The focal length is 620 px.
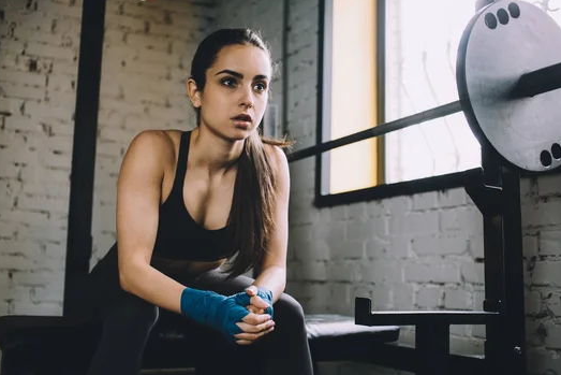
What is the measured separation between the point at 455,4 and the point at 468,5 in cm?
7

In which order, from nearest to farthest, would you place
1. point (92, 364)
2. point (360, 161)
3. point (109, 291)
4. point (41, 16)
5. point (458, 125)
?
point (92, 364), point (109, 291), point (458, 125), point (360, 161), point (41, 16)

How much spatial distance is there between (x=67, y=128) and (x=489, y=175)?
278 cm

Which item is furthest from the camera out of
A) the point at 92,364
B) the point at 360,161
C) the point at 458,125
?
the point at 360,161

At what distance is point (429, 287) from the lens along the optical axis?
232 cm

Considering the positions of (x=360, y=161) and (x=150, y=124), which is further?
(x=150, y=124)

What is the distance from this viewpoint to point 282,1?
11.4ft

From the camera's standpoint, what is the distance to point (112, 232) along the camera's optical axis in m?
3.74

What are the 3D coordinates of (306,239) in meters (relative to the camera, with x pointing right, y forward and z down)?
(0.13, 3.07, 0.25)

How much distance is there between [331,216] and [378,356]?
0.88m

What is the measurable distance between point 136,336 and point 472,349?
48.1 inches

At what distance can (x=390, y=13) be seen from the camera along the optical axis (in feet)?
9.68

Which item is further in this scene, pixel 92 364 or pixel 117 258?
pixel 117 258

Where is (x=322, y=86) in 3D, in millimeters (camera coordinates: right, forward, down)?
(201, 2991, -483)

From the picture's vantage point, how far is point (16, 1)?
12.0 feet

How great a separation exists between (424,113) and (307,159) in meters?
1.25

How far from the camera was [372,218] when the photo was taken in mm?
2627

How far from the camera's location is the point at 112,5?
390cm

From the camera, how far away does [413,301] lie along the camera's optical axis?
240 centimetres

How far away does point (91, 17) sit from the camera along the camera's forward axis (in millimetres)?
2616

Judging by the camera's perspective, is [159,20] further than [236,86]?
Yes

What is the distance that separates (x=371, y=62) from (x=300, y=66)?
1.38ft

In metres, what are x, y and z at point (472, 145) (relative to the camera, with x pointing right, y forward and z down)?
(0.73, 2.39, -0.16)
